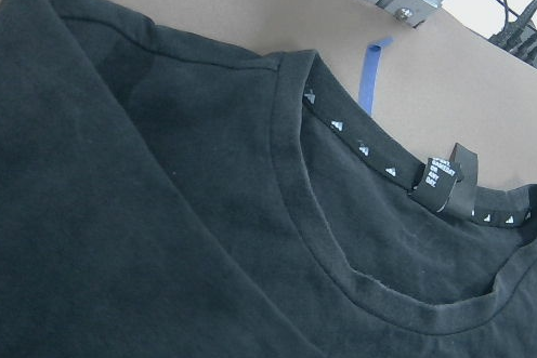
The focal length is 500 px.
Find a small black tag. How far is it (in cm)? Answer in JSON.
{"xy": [431, 193], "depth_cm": 28.5}
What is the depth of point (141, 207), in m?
0.201
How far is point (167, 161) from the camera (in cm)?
21.9
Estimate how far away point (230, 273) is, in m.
0.212
